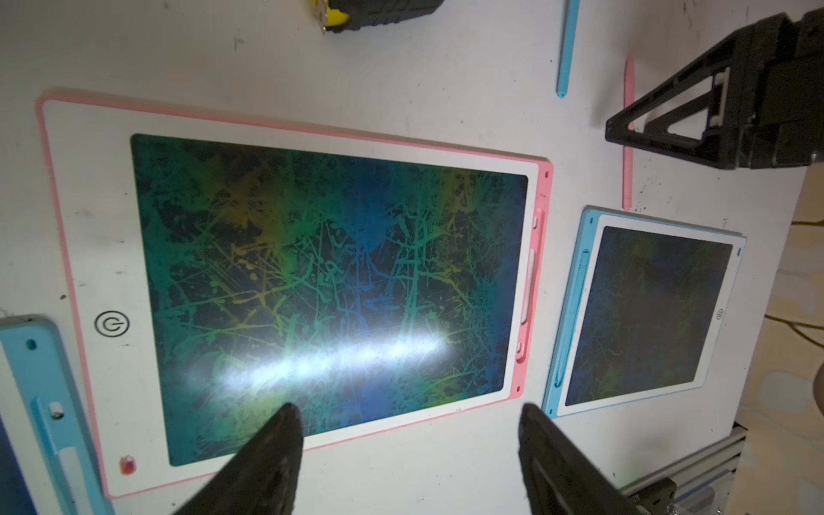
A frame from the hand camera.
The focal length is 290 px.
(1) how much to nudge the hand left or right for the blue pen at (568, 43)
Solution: Right 11.6 cm
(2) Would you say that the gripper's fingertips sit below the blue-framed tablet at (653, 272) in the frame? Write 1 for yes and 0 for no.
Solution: 1
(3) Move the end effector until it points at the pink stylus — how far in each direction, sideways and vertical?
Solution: Right 18.3 cm / up 11.5 cm
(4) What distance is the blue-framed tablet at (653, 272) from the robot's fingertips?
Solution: About 32.6 cm
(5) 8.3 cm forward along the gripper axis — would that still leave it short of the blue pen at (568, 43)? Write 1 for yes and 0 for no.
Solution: 1
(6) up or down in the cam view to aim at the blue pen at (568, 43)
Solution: Up
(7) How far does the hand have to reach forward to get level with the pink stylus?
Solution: About 21.8 cm
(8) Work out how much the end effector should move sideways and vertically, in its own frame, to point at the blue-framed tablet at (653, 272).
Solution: Right 25.3 cm / down 6.1 cm
